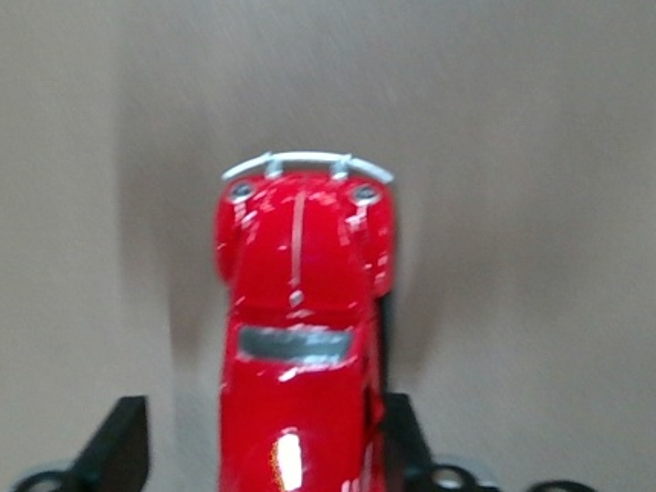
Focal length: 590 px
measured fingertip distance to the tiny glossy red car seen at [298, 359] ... 46 millimeters
